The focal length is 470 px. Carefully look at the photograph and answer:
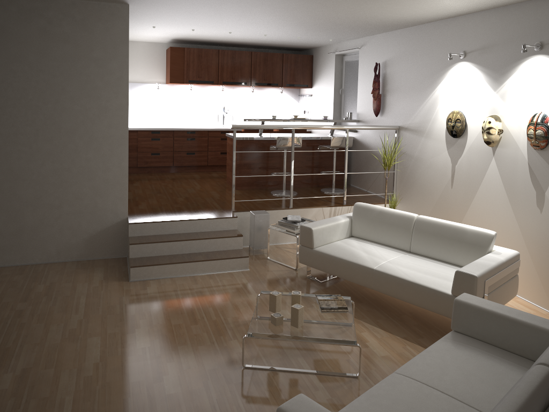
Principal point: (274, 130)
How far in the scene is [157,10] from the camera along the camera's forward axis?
17.8ft

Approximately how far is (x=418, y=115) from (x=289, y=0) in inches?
93.9

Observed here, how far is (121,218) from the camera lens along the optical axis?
5252 mm

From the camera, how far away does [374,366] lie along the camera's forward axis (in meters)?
3.25

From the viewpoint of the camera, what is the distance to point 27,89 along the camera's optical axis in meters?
4.84

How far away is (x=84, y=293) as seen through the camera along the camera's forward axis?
14.1 ft

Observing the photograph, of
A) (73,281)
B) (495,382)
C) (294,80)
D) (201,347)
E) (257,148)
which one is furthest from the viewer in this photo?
(294,80)

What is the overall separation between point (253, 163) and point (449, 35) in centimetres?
327

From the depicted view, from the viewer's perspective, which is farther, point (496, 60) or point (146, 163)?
point (146, 163)

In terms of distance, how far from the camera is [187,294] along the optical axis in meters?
4.34

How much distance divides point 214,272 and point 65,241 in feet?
5.50

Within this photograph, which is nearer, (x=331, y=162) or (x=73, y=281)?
(x=73, y=281)

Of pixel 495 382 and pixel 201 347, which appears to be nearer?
pixel 495 382

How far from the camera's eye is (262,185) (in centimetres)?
713

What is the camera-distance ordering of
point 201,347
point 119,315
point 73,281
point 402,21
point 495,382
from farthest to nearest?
point 402,21 > point 73,281 > point 119,315 > point 201,347 > point 495,382

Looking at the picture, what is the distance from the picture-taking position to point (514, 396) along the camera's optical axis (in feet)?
5.78

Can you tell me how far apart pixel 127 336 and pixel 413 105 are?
168 inches

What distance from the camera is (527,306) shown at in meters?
4.29

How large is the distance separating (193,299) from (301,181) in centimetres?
338

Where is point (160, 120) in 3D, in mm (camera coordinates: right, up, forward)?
(-2142, 195, 8828)

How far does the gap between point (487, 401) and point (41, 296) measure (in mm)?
3680

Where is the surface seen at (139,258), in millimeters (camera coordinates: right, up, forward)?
(-1386, -1309, 4825)

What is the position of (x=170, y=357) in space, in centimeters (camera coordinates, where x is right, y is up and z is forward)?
(-73, -159, 329)
